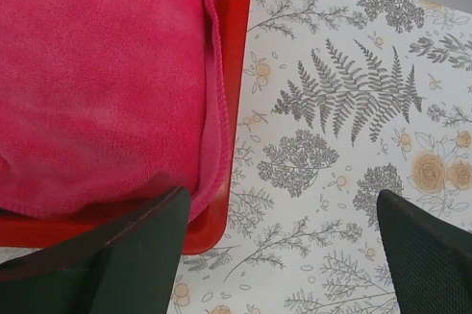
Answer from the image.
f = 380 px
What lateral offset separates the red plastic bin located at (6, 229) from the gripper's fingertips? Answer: My estimate is 14.3 centimeters left.
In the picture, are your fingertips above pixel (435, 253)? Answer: Yes.
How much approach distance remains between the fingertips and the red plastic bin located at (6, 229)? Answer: Approximately 1.0 centimeters.
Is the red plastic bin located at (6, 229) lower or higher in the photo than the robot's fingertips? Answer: In the photo, the red plastic bin located at (6, 229) appears lower than the robot's fingertips.
